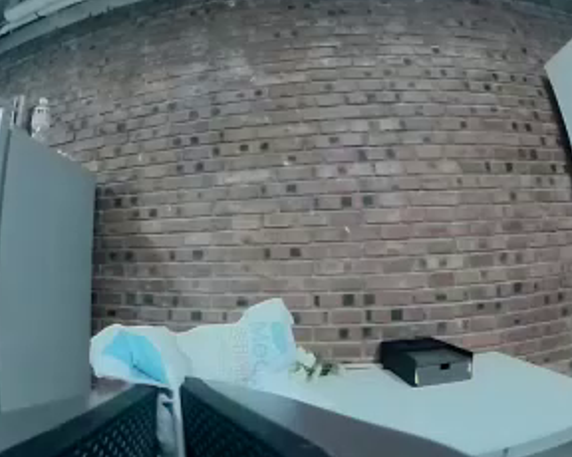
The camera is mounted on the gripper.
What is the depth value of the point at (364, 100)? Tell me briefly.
Close to 48.3 in.
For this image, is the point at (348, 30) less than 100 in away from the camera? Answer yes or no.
yes
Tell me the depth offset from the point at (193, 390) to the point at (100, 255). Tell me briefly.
It's 38.7 in deeper.
